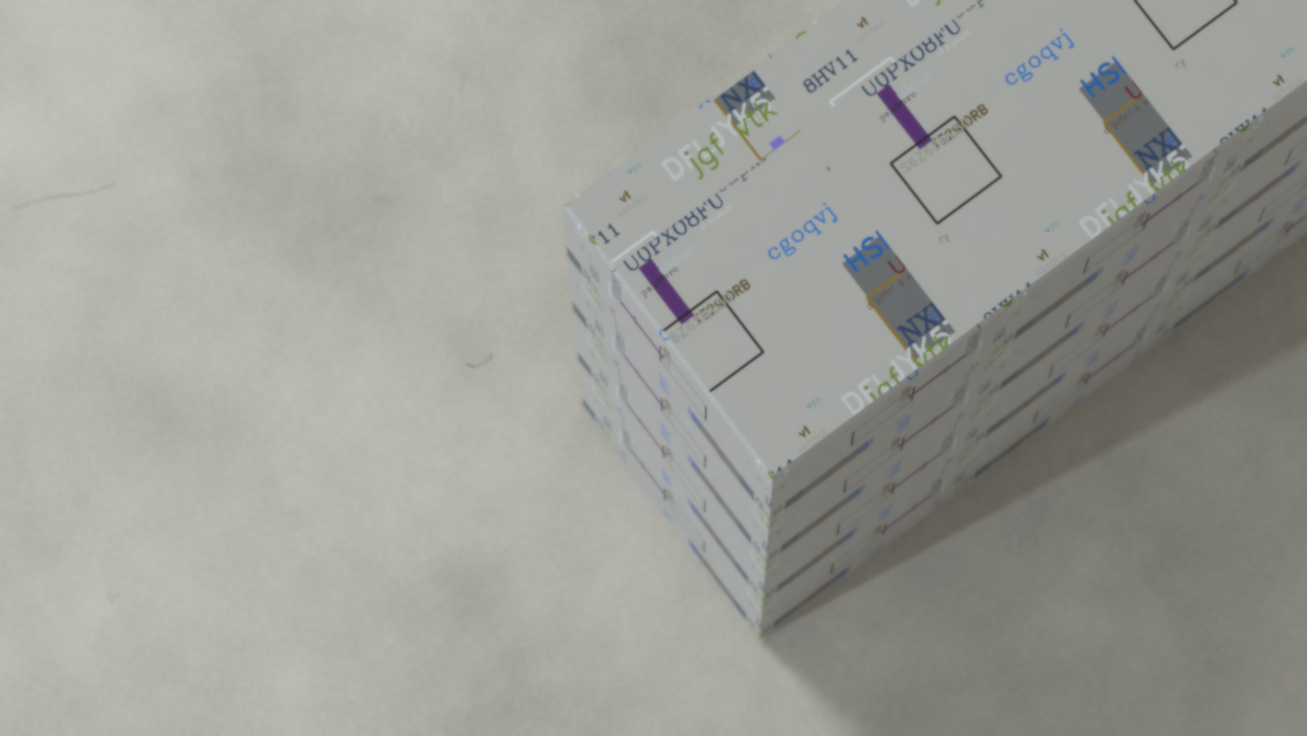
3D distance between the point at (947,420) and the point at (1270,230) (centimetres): 10.9
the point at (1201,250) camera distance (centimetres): 110.6
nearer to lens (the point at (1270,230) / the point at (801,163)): point at (801,163)
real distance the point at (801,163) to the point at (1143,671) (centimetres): 22.0
